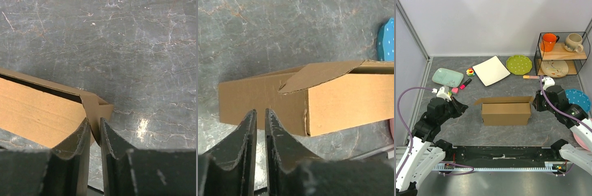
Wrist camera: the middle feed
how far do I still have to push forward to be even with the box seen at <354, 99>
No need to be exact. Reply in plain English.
That'd be 70 mm.

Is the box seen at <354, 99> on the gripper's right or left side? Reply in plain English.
Right.

